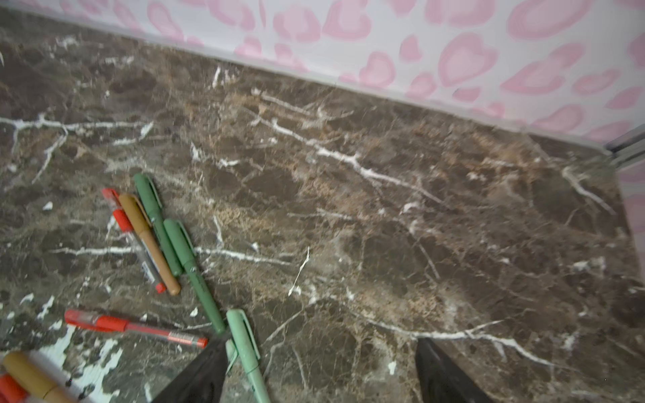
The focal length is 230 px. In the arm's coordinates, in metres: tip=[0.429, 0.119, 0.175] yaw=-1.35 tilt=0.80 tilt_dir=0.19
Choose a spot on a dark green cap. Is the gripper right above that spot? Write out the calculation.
Dark green cap: at (148, 195)
Where the gripper would land: (319, 303)
Gap right in the picture ≈ -0.213 m
Gap up in the picture ≈ 0.113 m
Picture right, in the arm's axes = (cos(yaw), sin(yaw)) = (cos(-1.35), sin(-1.35)) = (0.219, -0.976)
Picture up, in the arm's axes = (-sin(yaw), cos(yaw)) = (0.976, 0.219)
Move = gap right × picture right + gap up × picture up = -0.213 × (0.219, -0.976) + 0.113 × (0.976, 0.219) = (0.064, 0.233) m
Target = tip + move = (0.429, 0.119) + (0.064, 0.233) = (0.493, 0.352) m
Length of the move = √(0.064² + 0.233²) = 0.242 m
Lined up (within 0.02 m)? 0.242 ≥ 0.02, so no
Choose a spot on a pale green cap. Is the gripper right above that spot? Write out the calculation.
Pale green cap: at (240, 333)
Where the gripper would land: (319, 303)
Gap right in the picture ≈ -0.081 m
Gap up in the picture ≈ -0.027 m
Picture right, in the arm's axes = (cos(yaw), sin(yaw)) = (cos(-1.35), sin(-1.35)) = (0.219, -0.976)
Picture up, in the arm's axes = (-sin(yaw), cos(yaw)) = (0.976, 0.219)
Move = gap right × picture right + gap up × picture up = -0.081 × (0.219, -0.976) + (-0.027) × (0.976, 0.219) = (-0.044, 0.073) m
Target = tip + move = (0.429, 0.119) + (-0.044, 0.073) = (0.385, 0.192) m
Length of the move = √((-0.044)² + 0.073²) = 0.085 m
Lined up (within 0.02 m)? 0.085 ≥ 0.02, so no
